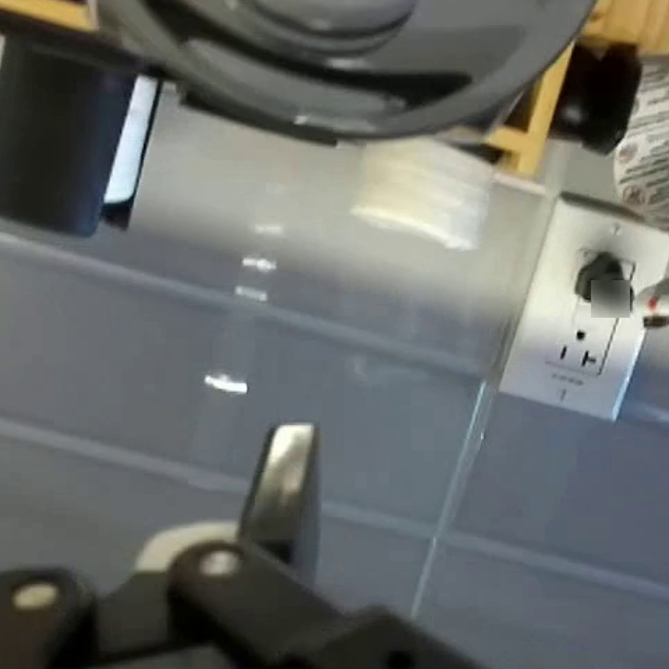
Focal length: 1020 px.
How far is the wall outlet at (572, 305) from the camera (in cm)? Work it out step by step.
Real size ≈ 6.6 cm
Edge pixels: (528, 291), (643, 329)
Size in the image = √((643 - 528)² + (329 - 291)²) = 121 px
Depth = focal length × real size / size in the image = 1020 × 6.6 / 121 = 55.6 cm
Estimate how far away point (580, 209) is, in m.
0.541
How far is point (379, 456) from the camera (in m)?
0.571
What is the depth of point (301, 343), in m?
0.554
